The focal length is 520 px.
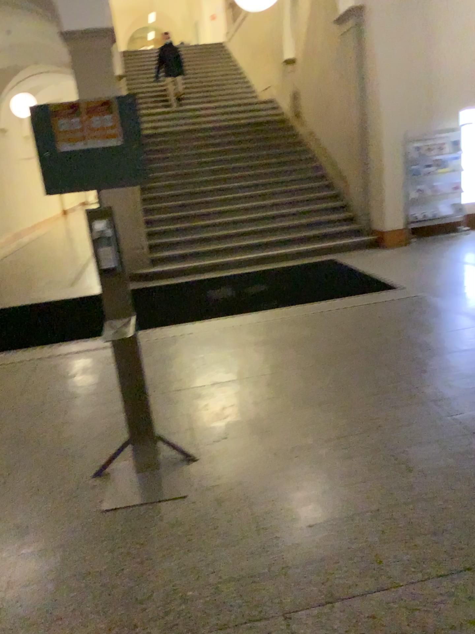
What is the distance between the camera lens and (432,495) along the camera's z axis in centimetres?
222

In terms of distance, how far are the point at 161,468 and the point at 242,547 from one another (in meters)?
0.72

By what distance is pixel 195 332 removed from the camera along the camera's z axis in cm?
469

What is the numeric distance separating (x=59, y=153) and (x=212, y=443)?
1.66 meters

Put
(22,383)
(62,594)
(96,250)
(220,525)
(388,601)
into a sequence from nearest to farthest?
(388,601) → (62,594) → (220,525) → (96,250) → (22,383)

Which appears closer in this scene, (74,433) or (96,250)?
(96,250)

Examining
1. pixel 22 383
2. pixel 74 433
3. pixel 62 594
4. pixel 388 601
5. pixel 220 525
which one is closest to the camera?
pixel 388 601

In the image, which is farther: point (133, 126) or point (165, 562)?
point (133, 126)

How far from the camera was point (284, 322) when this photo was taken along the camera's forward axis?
15.5 feet

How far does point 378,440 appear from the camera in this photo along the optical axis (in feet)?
8.79

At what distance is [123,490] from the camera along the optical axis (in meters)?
2.50

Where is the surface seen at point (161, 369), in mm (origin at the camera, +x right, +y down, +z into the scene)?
(-568, 443, 3938)

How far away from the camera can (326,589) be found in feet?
5.96

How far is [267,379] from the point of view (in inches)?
141

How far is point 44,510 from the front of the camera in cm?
244

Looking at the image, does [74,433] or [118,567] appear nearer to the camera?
[118,567]

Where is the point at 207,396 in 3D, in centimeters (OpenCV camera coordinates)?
(-19, 56, 341)

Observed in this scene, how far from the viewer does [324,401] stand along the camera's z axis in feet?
10.4

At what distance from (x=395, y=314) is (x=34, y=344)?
3276 millimetres

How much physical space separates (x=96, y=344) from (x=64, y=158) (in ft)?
8.20

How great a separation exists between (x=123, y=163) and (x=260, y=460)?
160 cm

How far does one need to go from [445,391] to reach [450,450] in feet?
2.18

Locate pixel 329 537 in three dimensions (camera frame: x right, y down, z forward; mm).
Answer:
(364, 893, 2059)
